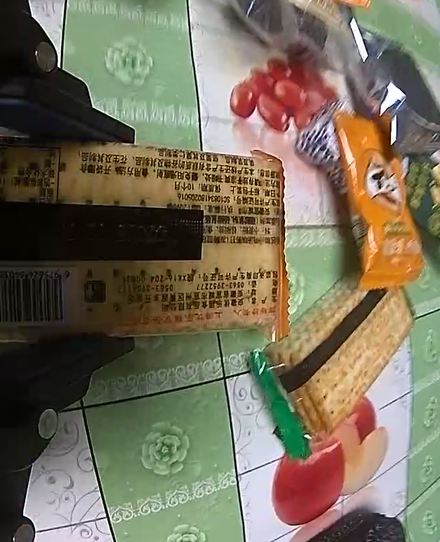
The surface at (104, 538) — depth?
0.128 metres.

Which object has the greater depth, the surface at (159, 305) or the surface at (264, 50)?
The surface at (264, 50).

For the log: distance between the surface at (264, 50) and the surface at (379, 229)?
0.106 metres.

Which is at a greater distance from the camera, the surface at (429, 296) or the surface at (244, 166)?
The surface at (429, 296).

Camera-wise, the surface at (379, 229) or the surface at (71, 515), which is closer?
The surface at (71, 515).

